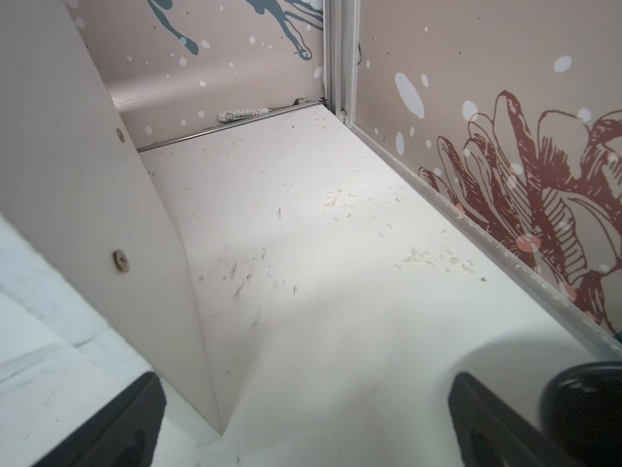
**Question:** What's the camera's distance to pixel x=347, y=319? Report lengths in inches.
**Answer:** 8.3

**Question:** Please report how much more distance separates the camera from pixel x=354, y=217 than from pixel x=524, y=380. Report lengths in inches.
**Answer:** 3.9

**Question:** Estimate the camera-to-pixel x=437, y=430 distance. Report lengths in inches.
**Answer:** 6.5

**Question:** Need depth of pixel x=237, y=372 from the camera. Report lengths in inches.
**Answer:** 7.5

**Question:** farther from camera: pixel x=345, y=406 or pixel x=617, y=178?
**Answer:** pixel x=617, y=178

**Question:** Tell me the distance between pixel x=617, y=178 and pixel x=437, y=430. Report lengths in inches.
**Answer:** 8.0

